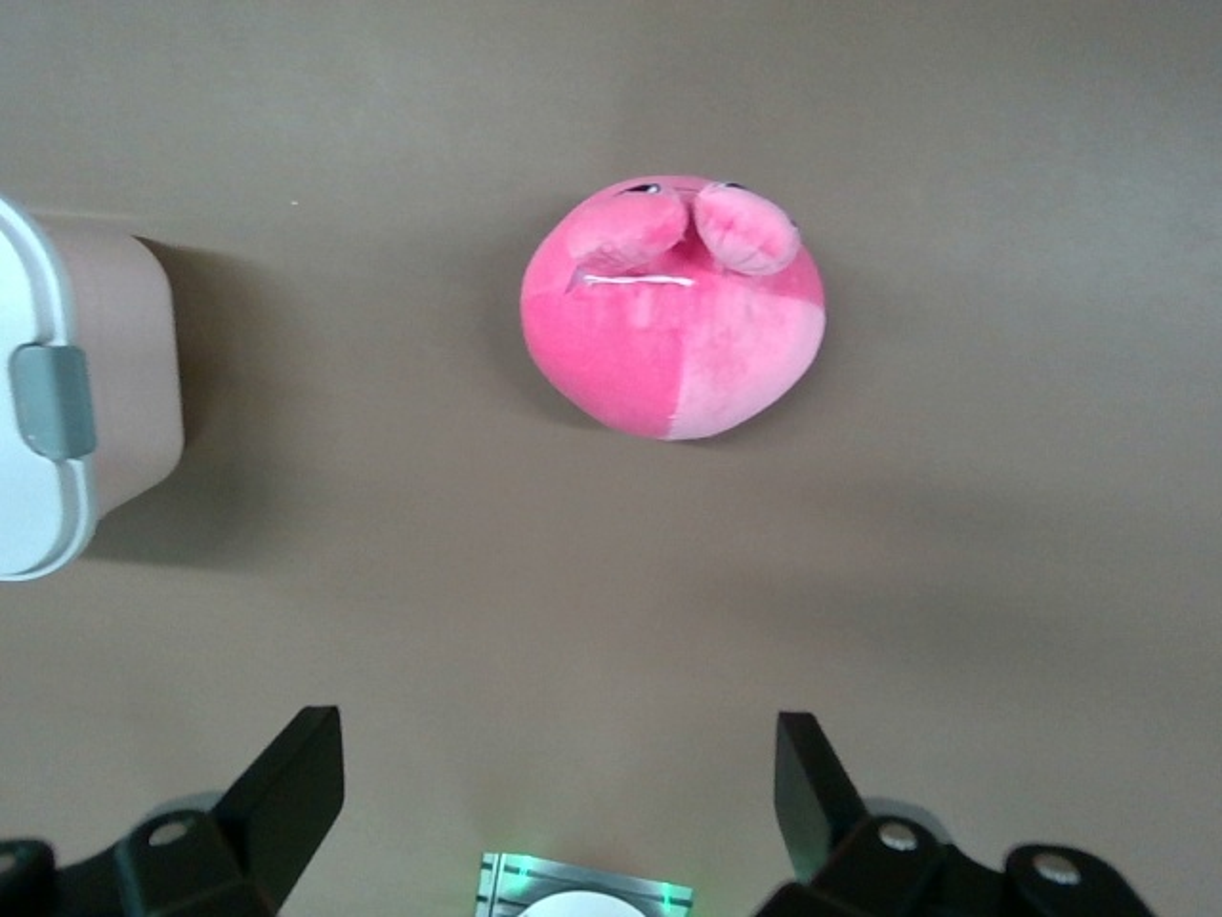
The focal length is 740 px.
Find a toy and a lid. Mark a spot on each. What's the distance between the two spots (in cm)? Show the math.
Toy: pixel (673, 297), depth: about 39.7 cm
Lid: pixel (48, 516), depth: about 43.2 cm
Difference across the image: about 38.5 cm
Depth difference = 43.2 - 39.7 = 3.5 cm
Total distance = sqrt(difference across the image^2 + depth difference^2) = sqrt(38.5^2 + 3.5^2) = 38.7 cm
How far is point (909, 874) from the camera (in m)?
0.097
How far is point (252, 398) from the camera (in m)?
0.569
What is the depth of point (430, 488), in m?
0.579
